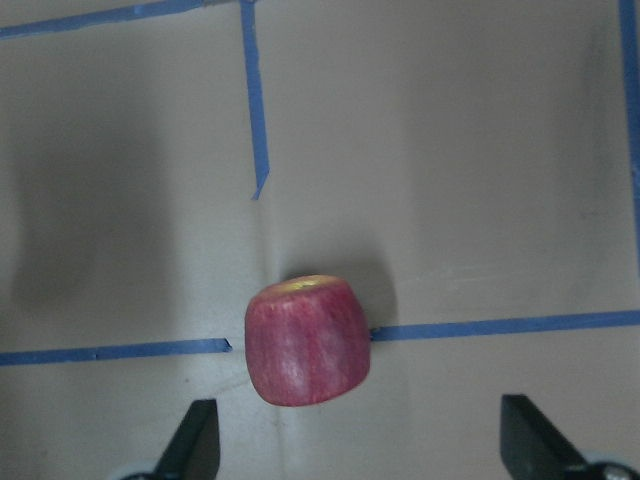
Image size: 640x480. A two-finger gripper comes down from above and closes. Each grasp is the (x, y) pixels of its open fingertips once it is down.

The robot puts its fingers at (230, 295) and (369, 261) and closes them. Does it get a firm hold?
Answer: No

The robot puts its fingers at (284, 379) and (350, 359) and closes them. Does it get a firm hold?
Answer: No

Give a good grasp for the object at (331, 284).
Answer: [[238, 345], [381, 322]]

